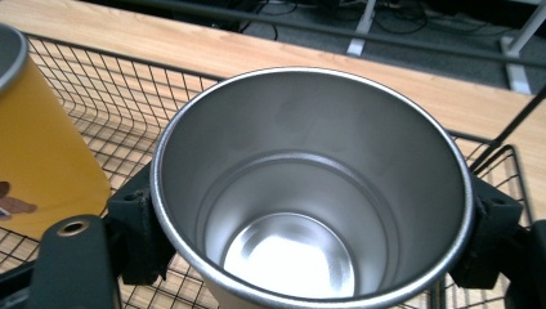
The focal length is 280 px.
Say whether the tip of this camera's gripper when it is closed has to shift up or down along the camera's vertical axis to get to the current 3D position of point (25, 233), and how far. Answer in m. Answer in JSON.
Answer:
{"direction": "down", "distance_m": 0.042}

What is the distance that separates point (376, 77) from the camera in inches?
11.54

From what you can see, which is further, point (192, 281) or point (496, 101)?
point (496, 101)

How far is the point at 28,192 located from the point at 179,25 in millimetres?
280

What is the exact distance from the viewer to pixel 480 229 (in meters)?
0.065

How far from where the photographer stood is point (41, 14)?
367mm

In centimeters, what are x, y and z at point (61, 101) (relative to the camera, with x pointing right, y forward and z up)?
(-20.4, 26.8, 5.1)

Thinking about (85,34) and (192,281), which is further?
(85,34)

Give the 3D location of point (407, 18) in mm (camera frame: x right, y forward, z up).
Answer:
(770, 1584, 773)

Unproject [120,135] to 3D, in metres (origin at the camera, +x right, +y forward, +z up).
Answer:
(-0.133, 0.243, 0.016)

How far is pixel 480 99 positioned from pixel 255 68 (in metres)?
0.229

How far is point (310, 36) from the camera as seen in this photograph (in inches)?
58.01

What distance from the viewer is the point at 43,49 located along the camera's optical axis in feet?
1.048

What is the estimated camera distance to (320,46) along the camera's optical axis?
4.645 ft

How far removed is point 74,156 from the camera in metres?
0.160

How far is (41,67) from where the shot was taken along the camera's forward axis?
299mm

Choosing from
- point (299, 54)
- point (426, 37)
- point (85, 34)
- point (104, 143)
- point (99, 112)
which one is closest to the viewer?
point (104, 143)

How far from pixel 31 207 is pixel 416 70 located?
1.483 metres

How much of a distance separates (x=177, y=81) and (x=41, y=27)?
0.217 m

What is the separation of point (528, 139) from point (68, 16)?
0.535 m

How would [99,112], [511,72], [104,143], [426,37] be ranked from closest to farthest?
[104,143]
[99,112]
[511,72]
[426,37]

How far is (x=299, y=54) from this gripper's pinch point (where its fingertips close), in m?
0.237

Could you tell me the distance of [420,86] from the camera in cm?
28.5

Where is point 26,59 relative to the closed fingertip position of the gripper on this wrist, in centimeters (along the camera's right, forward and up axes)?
(-11.7, 1.0, 4.8)

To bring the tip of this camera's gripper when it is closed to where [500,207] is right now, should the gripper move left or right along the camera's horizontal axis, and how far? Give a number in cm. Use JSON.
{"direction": "right", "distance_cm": 4.3}

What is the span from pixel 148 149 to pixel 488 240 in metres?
0.230

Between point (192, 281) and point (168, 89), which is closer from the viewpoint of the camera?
point (192, 281)
